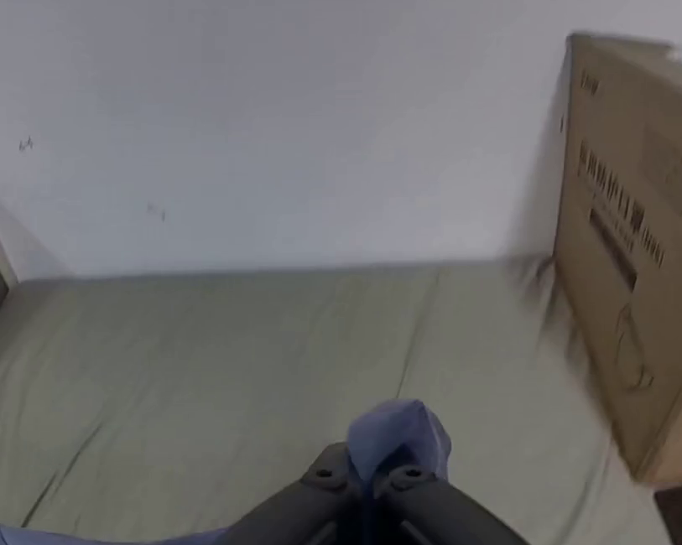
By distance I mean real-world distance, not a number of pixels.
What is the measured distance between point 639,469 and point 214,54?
1.03 metres

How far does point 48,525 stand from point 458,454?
0.65m

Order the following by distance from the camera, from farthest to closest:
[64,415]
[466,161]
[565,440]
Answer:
1. [466,161]
2. [64,415]
3. [565,440]

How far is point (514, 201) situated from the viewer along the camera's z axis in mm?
987

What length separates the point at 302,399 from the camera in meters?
0.78

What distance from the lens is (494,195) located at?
3.228 ft

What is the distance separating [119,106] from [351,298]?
0.66m

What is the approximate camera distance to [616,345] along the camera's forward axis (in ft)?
2.18

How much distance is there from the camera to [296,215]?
1.06m

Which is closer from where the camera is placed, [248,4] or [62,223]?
[248,4]

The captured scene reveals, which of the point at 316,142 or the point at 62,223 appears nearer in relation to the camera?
the point at 316,142

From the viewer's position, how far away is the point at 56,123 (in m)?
0.97

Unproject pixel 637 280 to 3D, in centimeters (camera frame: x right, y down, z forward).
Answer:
(42.3, 1.5, 59.4)

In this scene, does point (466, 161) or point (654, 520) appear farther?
point (466, 161)

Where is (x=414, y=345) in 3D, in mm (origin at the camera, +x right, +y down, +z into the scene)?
(134, 135, 857)

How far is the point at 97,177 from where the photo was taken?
3.434ft

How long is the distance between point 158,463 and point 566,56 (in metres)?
1.03

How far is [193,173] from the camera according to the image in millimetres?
1020

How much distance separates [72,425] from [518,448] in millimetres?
764

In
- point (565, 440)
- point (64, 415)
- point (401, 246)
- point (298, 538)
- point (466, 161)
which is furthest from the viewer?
point (401, 246)

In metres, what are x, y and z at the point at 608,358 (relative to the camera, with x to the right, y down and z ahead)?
(0.438, 0.146, 0.696)

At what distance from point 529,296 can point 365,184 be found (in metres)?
0.42

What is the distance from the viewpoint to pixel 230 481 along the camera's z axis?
0.66 m
